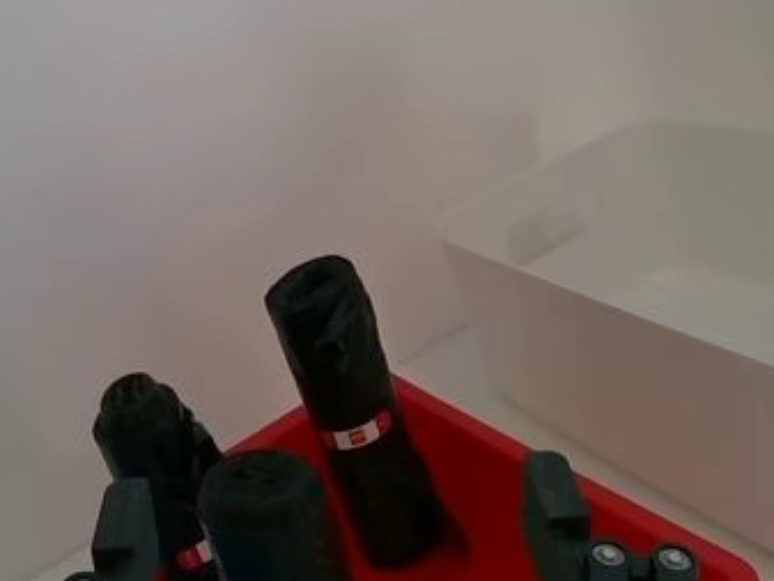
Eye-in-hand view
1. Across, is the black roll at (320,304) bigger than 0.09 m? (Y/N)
N
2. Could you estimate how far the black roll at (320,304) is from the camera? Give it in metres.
Approx. 0.394 m
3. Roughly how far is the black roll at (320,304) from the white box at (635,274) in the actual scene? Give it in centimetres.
Approx. 31.0 cm
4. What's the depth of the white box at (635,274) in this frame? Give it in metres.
Approx. 0.614 m
